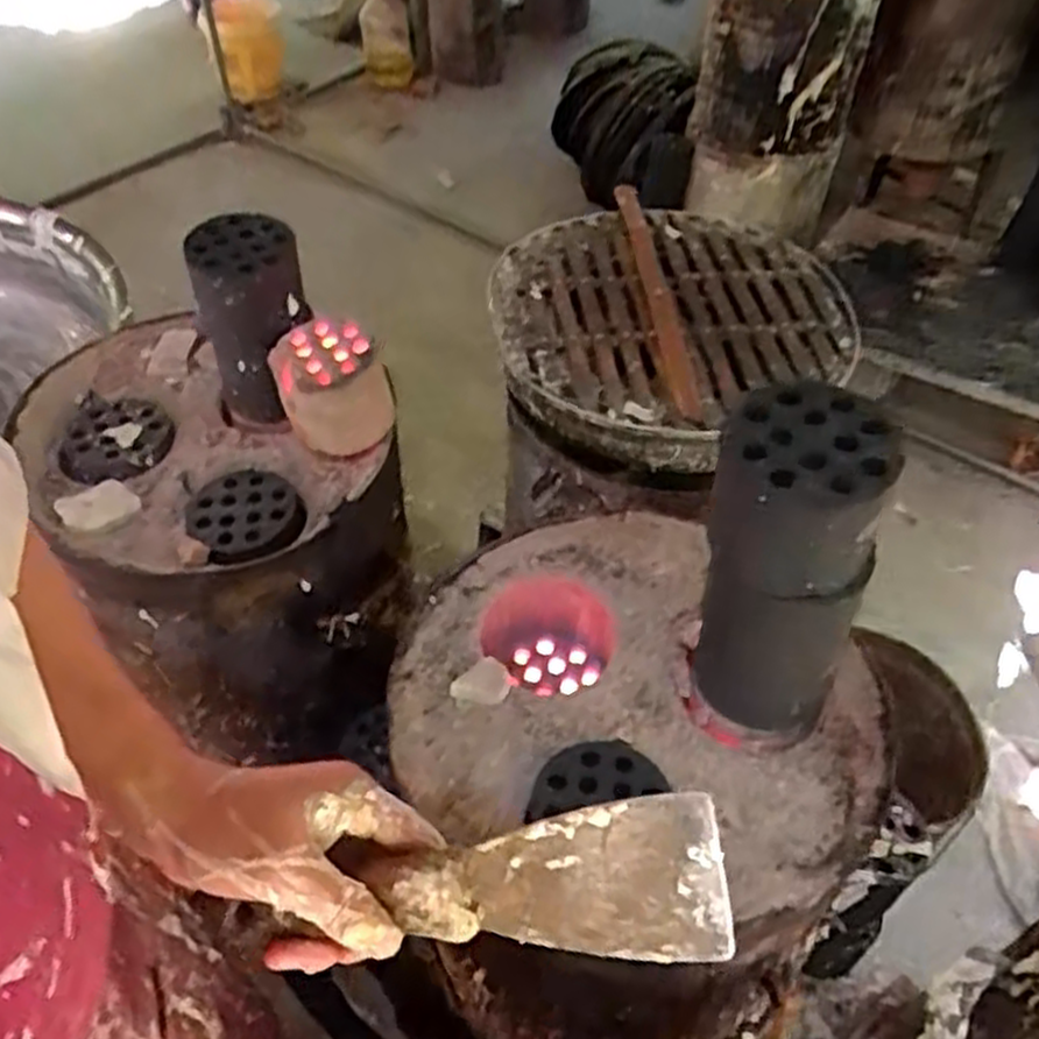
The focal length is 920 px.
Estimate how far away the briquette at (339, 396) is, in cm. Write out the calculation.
Opposite edges: (306, 322), (362, 453)
Real size ≈ 13.5 cm
Size in the image = √((362 - 306)² + (453 - 322)²) = 142 px
Depth = focal length · real size / size in the image = 920 · 13.5 / 142 = 87.5 cm
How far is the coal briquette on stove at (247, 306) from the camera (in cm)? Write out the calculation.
Opposite edges: (232, 213), (278, 424)
Real size ≈ 20.7 cm
Size in the image = √((278 - 232)² + (424 - 213)²) = 216 px
Depth = focal length · real size / size in the image = 920 · 20.7 / 216 = 88.2 cm
